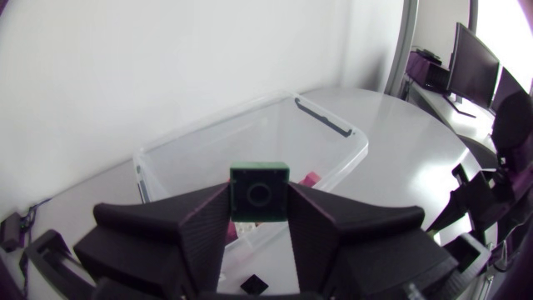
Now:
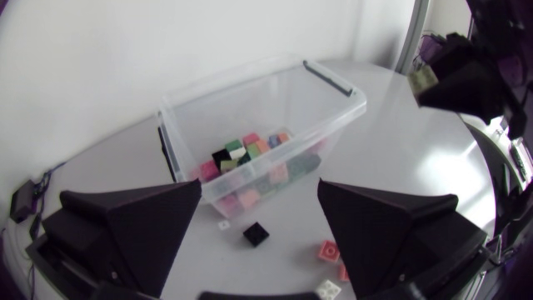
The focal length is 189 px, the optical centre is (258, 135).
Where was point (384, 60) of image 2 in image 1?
[371, 81]
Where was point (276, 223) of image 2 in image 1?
[275, 272]
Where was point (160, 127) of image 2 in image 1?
[139, 183]
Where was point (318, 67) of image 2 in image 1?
[311, 105]
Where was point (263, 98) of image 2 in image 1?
[252, 140]
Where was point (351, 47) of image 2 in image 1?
[339, 73]
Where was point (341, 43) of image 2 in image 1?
[329, 69]
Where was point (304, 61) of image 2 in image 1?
[296, 98]
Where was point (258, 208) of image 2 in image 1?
[253, 259]
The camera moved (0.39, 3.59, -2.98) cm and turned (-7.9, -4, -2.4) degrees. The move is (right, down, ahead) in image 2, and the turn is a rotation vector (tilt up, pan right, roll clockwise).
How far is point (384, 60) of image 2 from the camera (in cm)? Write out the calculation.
In image 1: (371, 81)
Lens distortion: too large to triangulate
Depth by eye ≈ 100.8 cm
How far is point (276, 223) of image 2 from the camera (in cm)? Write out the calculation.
In image 1: (275, 272)
Lens distortion: too large to triangulate
Depth by eye ≈ 30.2 cm
